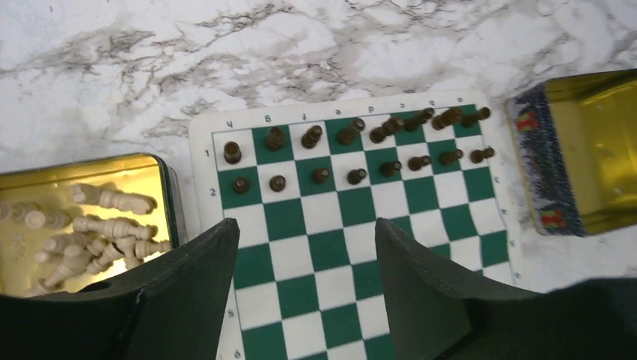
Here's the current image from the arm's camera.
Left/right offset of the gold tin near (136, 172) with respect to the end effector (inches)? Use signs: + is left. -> 6.2
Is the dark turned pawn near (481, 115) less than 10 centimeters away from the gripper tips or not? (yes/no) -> no
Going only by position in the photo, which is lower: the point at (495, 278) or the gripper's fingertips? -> the point at (495, 278)
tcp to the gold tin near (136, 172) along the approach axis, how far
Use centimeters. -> 11.2
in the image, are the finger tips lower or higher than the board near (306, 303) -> higher
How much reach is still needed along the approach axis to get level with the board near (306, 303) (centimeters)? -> 3.0
